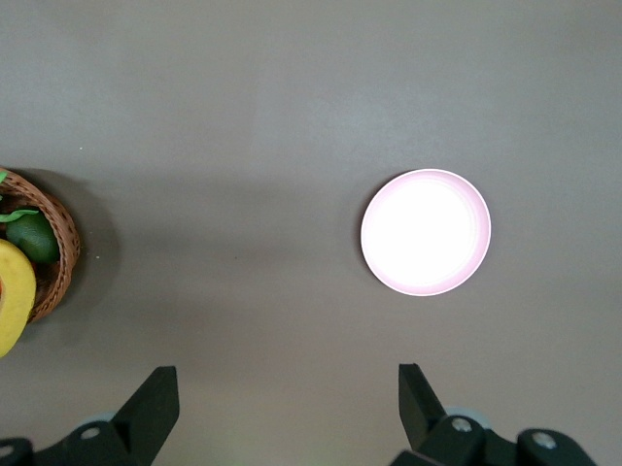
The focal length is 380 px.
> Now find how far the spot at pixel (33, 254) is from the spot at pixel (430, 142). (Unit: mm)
596 millimeters.
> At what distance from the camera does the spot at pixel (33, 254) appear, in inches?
20.8 inches.
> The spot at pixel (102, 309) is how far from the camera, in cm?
62.2 centimeters.
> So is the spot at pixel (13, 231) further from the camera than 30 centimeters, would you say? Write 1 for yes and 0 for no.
1
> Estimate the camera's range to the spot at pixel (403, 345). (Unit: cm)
62.9 centimeters.
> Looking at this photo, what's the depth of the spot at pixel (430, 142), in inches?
22.1 inches.
